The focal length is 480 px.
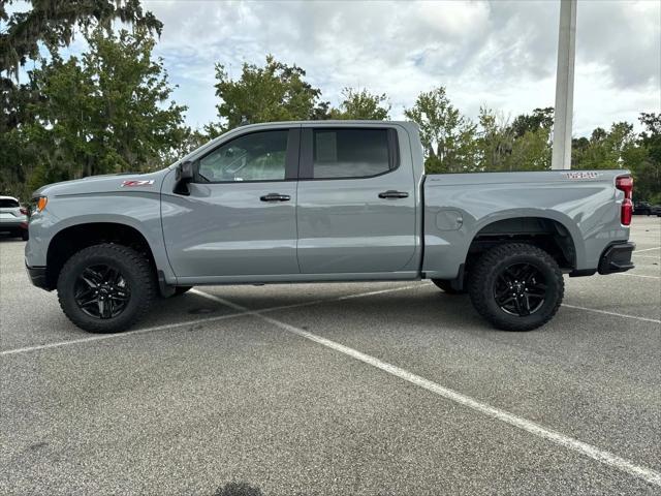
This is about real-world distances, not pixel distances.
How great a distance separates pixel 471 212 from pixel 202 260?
2.51m

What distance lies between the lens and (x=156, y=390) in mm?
3242

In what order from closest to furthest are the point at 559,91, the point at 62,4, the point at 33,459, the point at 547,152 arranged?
the point at 33,459 < the point at 559,91 < the point at 62,4 < the point at 547,152

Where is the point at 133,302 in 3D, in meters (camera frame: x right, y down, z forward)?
(-1.82, 0.50, 4.48)

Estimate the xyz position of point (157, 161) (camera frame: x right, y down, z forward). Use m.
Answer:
(-9.73, -4.85, 27.17)

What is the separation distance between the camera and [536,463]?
234 cm

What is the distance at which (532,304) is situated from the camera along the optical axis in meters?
4.57

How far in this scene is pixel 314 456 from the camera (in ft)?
7.90

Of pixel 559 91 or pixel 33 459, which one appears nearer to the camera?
pixel 33 459

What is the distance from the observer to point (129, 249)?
451 centimetres

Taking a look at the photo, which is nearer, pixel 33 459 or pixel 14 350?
pixel 33 459

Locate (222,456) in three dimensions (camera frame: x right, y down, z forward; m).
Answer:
(-0.54, 1.04, 2.42)

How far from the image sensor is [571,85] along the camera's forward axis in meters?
10.4

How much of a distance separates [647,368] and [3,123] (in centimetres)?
3235

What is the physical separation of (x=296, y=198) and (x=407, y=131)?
50.6 inches

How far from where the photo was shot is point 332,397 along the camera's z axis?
3094 millimetres

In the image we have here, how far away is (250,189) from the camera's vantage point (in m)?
4.40

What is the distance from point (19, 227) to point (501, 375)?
15.8 metres

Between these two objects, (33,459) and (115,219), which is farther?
(115,219)

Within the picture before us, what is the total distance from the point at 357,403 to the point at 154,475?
1241 mm

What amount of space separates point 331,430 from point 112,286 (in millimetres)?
2843

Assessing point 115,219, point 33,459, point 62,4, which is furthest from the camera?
point 62,4

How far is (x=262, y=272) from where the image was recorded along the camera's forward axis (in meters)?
4.50
